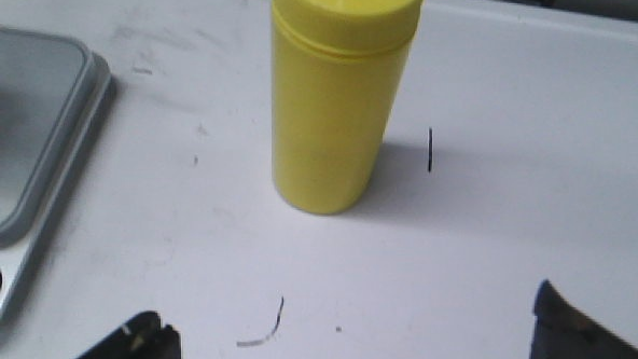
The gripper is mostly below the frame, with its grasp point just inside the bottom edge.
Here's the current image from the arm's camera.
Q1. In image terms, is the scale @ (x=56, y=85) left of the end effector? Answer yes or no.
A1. yes

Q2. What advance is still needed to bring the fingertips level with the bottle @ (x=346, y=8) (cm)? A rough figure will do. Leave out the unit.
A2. 11

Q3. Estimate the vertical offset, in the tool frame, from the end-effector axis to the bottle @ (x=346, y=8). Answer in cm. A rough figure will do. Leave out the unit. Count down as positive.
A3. -7

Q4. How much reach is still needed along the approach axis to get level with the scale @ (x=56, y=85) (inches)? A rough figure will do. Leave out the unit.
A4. 9

